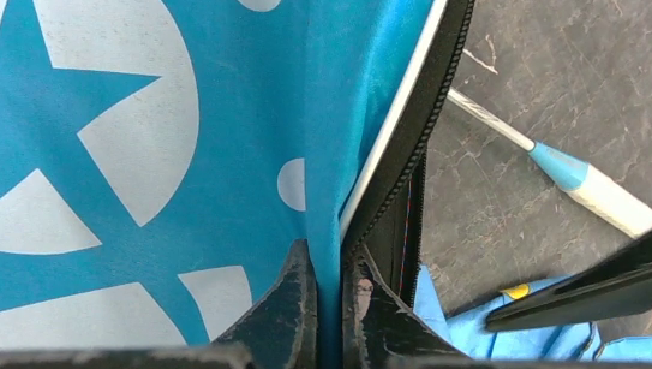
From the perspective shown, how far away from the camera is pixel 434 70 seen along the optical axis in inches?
4.83

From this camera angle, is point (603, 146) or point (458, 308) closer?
point (458, 308)

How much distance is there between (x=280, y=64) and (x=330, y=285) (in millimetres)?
127

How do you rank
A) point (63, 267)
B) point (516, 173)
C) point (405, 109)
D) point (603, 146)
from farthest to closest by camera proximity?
point (603, 146), point (516, 173), point (63, 267), point (405, 109)

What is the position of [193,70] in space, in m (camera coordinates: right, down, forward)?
(-0.053, -0.046, 0.212)

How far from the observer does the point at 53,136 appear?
0.197 metres

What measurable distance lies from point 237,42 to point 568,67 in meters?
0.262

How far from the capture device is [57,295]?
0.653 ft

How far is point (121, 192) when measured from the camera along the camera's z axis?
0.206 m

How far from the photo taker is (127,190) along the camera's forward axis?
20.7 cm

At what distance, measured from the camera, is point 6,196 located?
0.633ft

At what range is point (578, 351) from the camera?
1.132 feet

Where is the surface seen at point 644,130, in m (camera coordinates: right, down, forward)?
(0.261, -0.044, 0.417)

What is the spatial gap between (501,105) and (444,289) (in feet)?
0.407

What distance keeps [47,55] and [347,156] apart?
0.458 feet

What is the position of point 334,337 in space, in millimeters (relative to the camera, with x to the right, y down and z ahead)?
(2, 28, 94)

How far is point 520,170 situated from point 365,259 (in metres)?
0.253

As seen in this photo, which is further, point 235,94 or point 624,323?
point 624,323

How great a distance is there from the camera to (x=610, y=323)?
1.281 feet

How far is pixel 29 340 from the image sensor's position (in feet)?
0.644

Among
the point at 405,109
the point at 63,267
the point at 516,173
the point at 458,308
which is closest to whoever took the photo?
the point at 405,109

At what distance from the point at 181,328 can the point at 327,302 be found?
0.434 ft

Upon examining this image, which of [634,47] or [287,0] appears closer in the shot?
[287,0]
